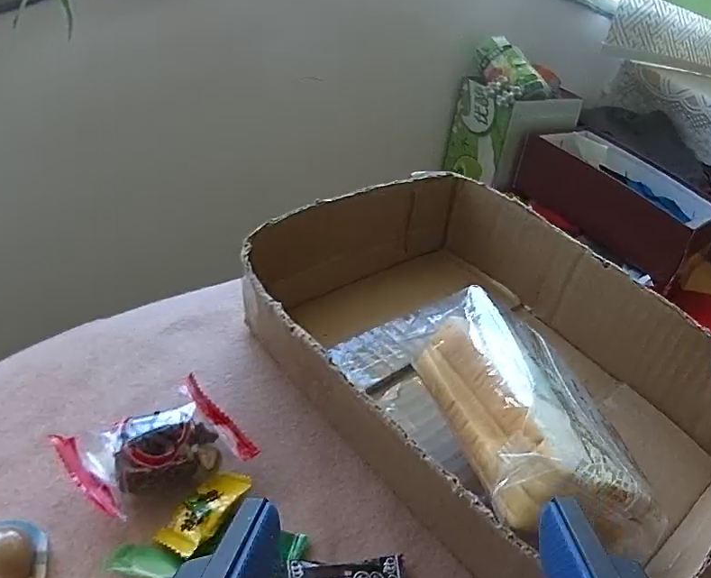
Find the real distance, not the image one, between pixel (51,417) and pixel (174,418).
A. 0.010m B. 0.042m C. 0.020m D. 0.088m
D

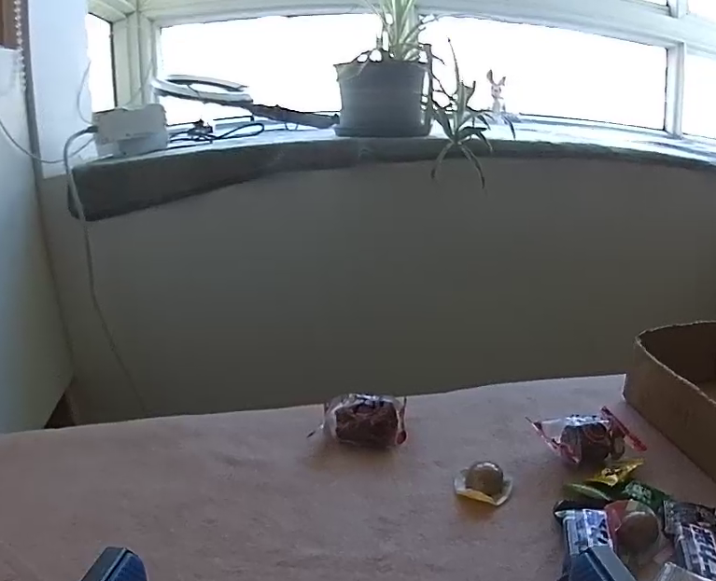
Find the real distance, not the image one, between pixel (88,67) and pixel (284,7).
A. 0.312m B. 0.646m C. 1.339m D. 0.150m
B

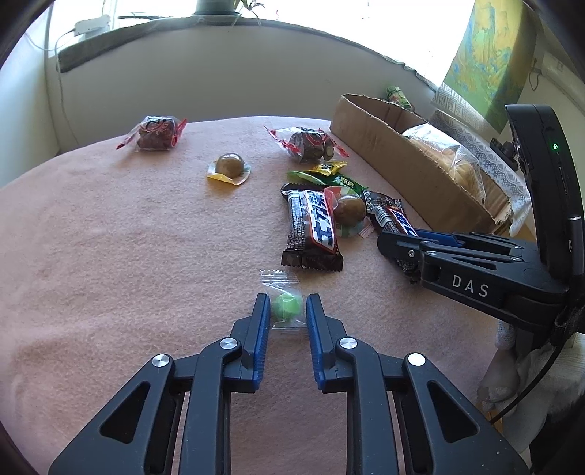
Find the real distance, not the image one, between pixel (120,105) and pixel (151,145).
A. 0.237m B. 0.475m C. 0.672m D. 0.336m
B

